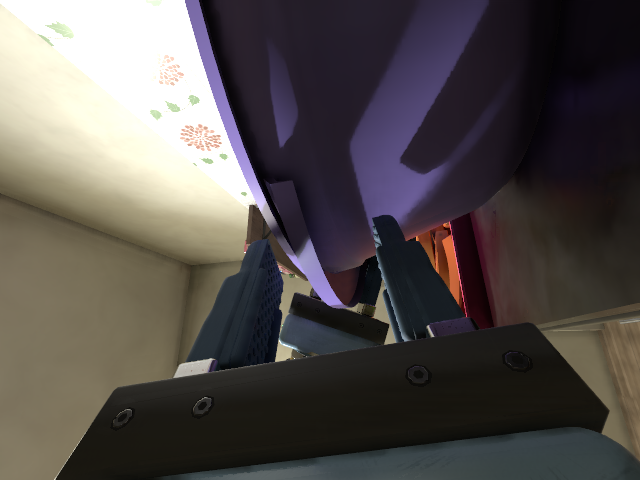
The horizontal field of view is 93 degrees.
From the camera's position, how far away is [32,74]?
0.770 m

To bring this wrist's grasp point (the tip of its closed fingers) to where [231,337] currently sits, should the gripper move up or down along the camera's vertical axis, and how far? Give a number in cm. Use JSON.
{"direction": "down", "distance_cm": 2.4}

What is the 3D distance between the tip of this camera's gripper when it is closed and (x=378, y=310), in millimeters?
1859

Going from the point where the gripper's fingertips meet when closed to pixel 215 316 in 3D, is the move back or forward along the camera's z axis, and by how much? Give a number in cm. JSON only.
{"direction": "back", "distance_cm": 5.1}

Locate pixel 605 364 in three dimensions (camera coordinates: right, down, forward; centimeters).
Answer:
(142.9, 62.3, 151.2)

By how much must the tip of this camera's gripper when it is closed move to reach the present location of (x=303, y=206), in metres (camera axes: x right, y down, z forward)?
(-0.010, -0.022, -0.010)

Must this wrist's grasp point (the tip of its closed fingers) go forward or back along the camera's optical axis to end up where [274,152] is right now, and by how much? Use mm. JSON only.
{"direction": "back", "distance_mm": 28}

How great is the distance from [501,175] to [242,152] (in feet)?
0.464

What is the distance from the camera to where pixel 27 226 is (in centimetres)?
142.7

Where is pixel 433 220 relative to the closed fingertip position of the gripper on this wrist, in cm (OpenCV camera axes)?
(6.9, -1.8, 3.8)

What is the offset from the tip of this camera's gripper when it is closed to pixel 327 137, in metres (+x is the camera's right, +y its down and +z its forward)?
(0.000, -0.049, -0.027)

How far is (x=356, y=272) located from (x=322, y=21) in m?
0.226

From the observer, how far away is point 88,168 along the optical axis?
1.165 meters

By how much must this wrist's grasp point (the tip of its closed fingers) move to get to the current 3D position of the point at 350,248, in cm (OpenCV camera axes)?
(1.6, -0.1, 3.1)

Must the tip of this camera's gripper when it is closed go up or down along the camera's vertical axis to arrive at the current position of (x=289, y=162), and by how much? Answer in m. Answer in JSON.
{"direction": "up", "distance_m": 0.039}

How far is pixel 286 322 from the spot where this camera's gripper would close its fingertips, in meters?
0.150

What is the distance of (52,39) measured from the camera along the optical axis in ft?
2.204

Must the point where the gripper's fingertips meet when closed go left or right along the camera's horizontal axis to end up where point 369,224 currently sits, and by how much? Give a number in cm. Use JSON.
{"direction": "right", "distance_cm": 2.5}

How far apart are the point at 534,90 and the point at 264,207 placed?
132 millimetres

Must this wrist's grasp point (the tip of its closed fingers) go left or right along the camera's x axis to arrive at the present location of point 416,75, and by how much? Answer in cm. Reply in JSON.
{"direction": "right", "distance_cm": 3.6}
